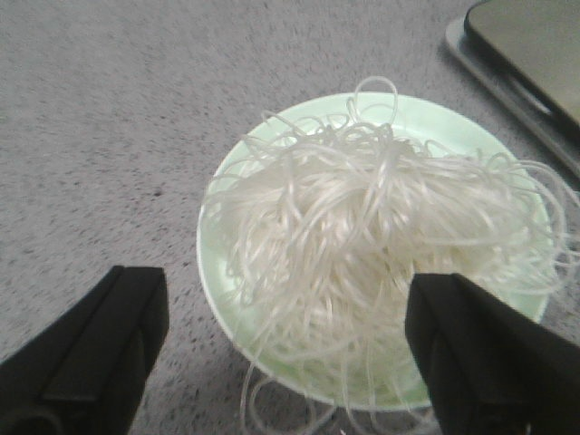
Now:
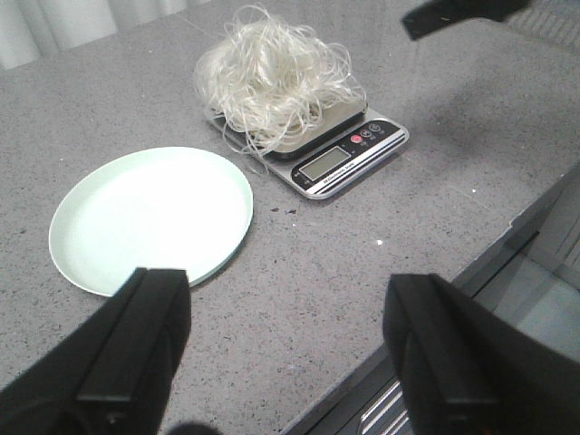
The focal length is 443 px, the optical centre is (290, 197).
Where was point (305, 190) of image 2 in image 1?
out of view
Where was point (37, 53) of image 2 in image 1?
out of view
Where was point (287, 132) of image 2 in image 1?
out of view
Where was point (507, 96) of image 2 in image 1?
out of view
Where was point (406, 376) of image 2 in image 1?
on the gripper
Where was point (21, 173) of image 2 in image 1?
[161, 91]
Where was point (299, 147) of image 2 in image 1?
out of view
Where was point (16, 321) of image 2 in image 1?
hidden
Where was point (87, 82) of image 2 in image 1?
out of view
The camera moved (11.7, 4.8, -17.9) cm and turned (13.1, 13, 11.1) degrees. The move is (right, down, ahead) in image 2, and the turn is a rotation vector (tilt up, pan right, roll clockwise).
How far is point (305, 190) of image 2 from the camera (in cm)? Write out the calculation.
Match in image 1: out of view, so can't triangulate
Estimated depth ≈ 42.2 cm
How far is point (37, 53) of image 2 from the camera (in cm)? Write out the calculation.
Match in image 1: out of view, so can't triangulate
Estimated depth ≈ 67.7 cm
